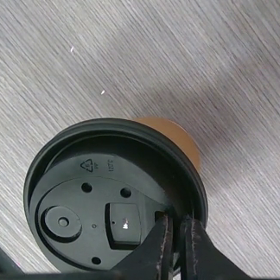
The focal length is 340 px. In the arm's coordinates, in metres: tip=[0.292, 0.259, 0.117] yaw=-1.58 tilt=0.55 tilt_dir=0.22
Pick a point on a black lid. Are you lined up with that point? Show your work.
Black lid: at (95, 209)
Where the gripper would land: (203, 164)
Gap right in the picture ≈ -0.039 m
Gap up in the picture ≈ 0.007 m (measured parallel to the ground, though from here the point appears below the landing spot)
Picture right, in the arm's axes = (cos(yaw), sin(yaw)) = (cos(-1.58), sin(-1.58)) = (-0.009, -1.000)
Picture up, in the arm's axes = (-sin(yaw), cos(yaw)) = (1.000, -0.009)
Move = gap right × picture right + gap up × picture up = -0.039 × (-0.009, -1.000) + 0.007 × (1.000, -0.009) = (0.007, 0.039) m
New position = tip + move = (0.292, 0.259) + (0.007, 0.039) = (0.299, 0.298) m
Distance to move = √(0.007² + 0.039²) = 0.040 m
Lined up (within 0.02 m)? 0.040 ≥ 0.02, so no
